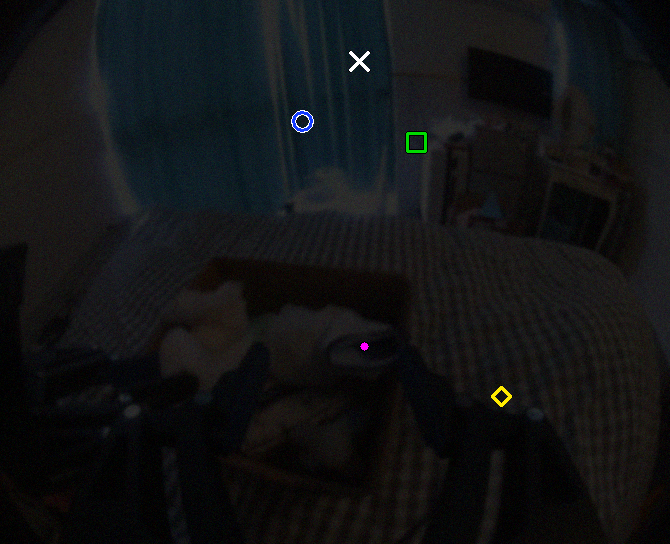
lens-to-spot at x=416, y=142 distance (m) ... 1.7
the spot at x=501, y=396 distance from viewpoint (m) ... 0.2
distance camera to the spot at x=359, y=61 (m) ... 1.5
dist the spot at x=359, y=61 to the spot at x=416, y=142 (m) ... 0.8
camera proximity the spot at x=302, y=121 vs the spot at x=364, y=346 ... spot at x=364, y=346
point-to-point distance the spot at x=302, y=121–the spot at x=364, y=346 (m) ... 2.2
